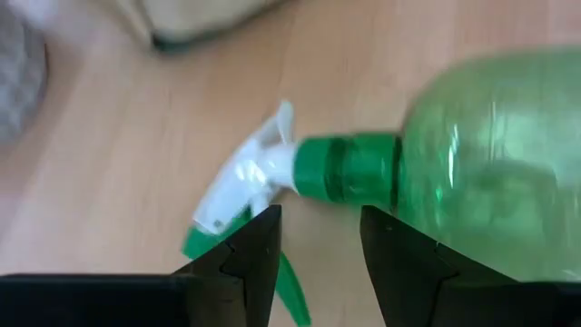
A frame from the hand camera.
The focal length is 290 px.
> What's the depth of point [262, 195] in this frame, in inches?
The camera is 6.0 inches from point [262, 195].
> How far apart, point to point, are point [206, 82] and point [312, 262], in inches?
Somewhere around 5.0 inches.
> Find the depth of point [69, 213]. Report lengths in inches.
The depth is 7.0 inches.
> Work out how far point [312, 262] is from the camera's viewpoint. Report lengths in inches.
Roughly 6.0 inches from the viewpoint.
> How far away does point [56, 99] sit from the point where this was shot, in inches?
7.9 inches.
